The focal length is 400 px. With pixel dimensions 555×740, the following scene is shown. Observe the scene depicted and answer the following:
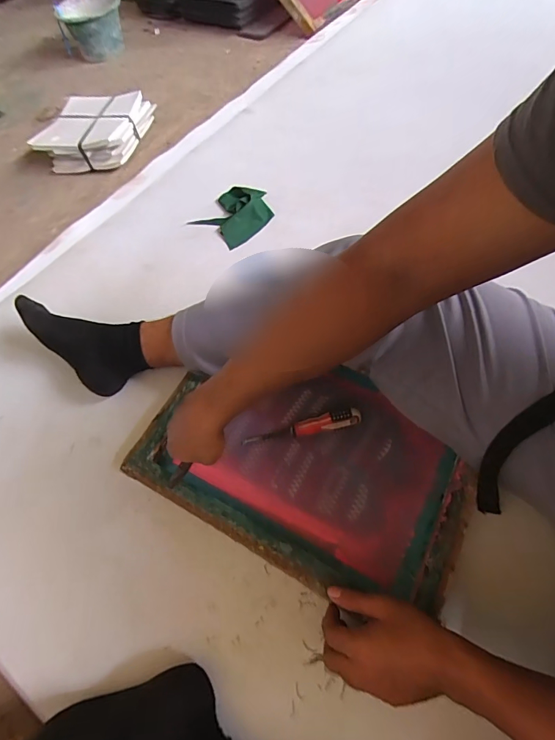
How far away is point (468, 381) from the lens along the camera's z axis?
0.467 metres

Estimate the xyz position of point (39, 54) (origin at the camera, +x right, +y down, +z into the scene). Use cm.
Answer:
(-88.2, -116.3, 143.1)

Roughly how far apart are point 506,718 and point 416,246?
39.5cm

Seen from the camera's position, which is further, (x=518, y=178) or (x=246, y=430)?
(x=246, y=430)

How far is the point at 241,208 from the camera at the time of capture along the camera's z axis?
853 millimetres

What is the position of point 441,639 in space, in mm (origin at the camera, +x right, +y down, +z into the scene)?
(158, 262, 389)

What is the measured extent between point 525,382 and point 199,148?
96.5cm

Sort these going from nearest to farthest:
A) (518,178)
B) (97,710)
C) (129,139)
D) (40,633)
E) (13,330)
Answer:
(518,178)
(97,710)
(40,633)
(13,330)
(129,139)

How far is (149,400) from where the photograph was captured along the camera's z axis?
647mm

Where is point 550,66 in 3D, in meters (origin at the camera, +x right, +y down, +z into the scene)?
(1.011, -1.126, 1.535)

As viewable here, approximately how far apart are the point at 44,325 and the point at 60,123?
71.9cm

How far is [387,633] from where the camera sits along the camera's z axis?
15.85 inches

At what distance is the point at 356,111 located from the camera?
1.353 meters

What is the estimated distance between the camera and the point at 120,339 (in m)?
0.669

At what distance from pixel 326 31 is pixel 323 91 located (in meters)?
0.194

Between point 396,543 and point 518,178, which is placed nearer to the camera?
point 518,178

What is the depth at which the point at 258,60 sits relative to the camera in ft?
4.419

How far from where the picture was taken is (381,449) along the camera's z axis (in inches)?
23.53

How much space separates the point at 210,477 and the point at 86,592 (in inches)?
8.48

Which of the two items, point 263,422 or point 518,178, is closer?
point 518,178

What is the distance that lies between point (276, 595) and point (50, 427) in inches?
17.47

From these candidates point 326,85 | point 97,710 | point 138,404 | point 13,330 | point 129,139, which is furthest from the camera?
point 326,85

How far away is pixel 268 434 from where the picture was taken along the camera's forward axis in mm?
618
